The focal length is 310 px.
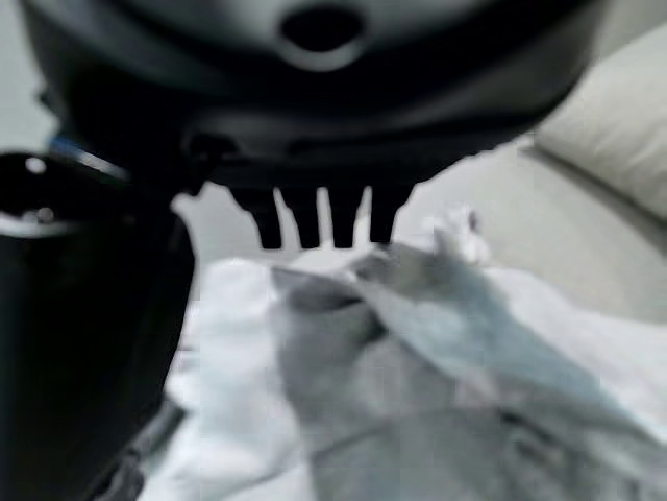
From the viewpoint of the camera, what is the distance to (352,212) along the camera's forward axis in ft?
0.350

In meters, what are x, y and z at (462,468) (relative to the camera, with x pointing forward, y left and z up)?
(0.103, -0.042, -0.068)

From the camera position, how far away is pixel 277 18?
4.2 cm

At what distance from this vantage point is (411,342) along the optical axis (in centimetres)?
13.1

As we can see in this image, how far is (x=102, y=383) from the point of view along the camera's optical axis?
6.4 centimetres

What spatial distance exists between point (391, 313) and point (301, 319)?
0.131 feet

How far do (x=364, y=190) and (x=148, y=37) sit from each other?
0.219ft

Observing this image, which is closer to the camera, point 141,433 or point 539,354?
point 141,433

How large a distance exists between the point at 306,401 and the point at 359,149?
0.106 m

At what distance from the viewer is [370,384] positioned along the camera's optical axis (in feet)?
0.433

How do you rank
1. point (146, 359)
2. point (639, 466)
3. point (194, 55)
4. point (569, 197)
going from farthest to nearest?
point (569, 197), point (639, 466), point (146, 359), point (194, 55)

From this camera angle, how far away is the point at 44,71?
46mm

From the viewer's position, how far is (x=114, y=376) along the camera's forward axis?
2.60 inches

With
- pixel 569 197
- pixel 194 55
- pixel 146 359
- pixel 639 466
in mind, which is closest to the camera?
pixel 194 55

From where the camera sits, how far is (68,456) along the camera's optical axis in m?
0.065

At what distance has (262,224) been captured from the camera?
0.403 feet

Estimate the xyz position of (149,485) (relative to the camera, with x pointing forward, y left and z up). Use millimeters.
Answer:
(123, 71, -88)

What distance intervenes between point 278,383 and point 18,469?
8.4cm

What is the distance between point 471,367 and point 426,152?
98 millimetres

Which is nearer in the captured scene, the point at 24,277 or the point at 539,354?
the point at 24,277

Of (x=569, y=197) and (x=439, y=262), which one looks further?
(x=569, y=197)

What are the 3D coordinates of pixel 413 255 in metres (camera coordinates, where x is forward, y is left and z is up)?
(0.154, -0.040, 0.003)

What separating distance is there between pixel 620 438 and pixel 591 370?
0.032 m
